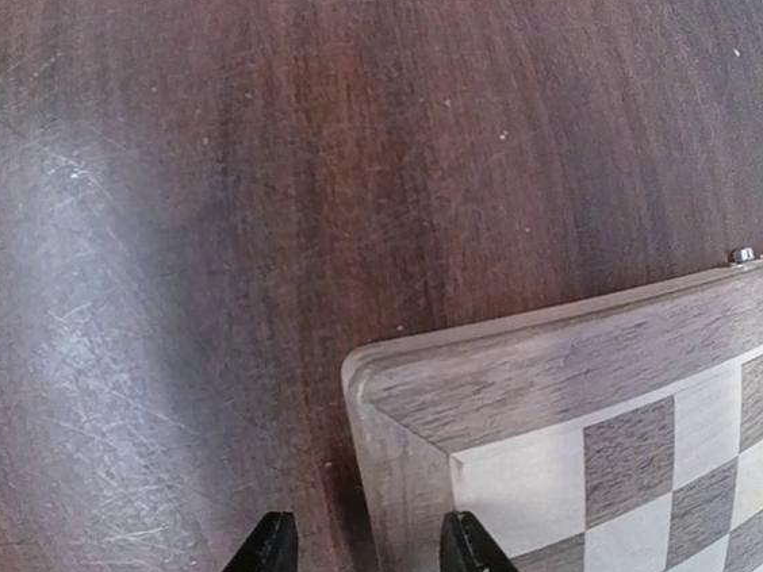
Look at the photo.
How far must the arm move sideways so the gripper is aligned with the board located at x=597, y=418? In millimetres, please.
right by 54
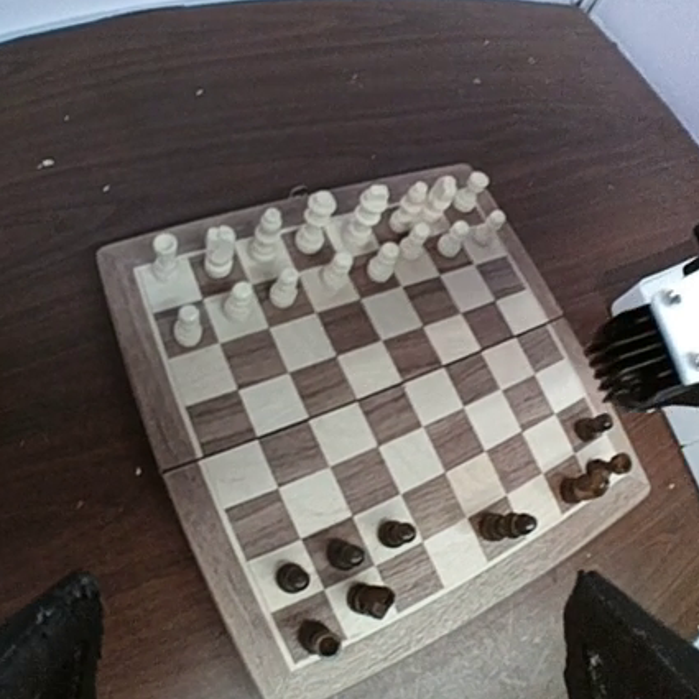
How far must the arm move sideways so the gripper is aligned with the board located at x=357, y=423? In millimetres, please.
right by 12
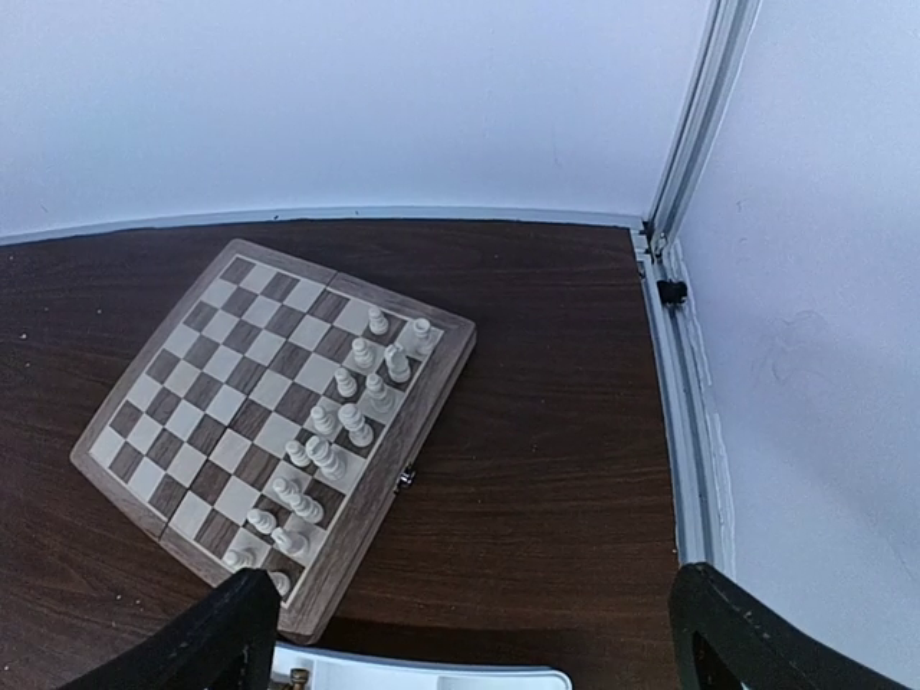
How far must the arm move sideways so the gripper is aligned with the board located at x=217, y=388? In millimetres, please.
left by 216
